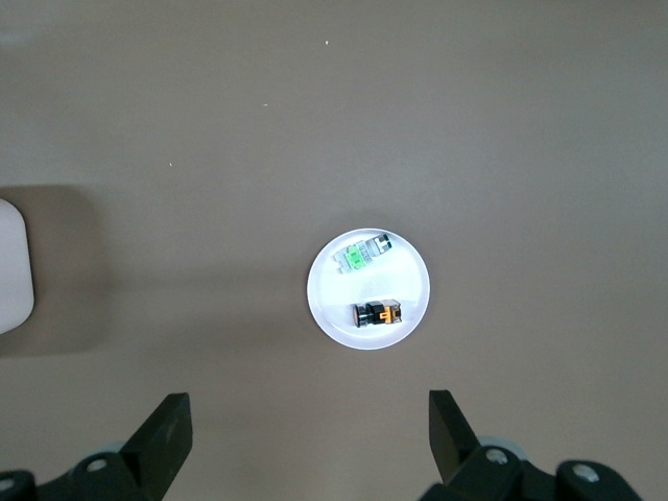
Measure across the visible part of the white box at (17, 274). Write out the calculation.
Real size ≈ 16.8 cm
Edge pixels: (17, 210), (17, 326)
Size in pixels = 326 - 210 = 116 px
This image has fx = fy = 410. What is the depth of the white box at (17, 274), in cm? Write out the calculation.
Depth = focal length * real size / size in pixels = 410 * 16.8 / 116 = 59.4 cm
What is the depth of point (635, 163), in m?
0.618
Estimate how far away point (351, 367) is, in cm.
63.2
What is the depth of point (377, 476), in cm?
64.7
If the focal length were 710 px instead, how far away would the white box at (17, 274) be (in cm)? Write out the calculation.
Depth = focal length * real size / size in pixels = 710 * 16.8 / 116 = 102.8 cm
